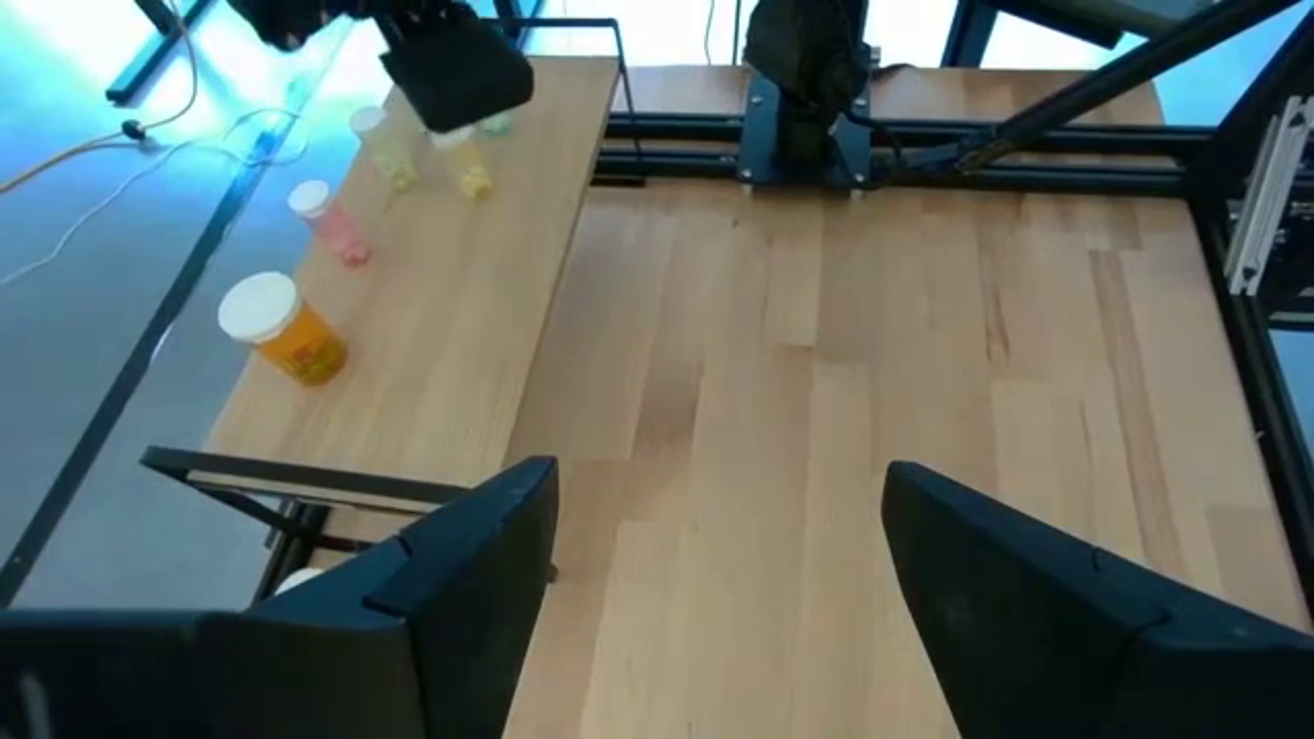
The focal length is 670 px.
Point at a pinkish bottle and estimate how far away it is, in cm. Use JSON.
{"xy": [313, 204], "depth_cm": 43.1}
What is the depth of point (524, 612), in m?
0.09
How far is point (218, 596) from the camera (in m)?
1.35
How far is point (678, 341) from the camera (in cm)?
59.4
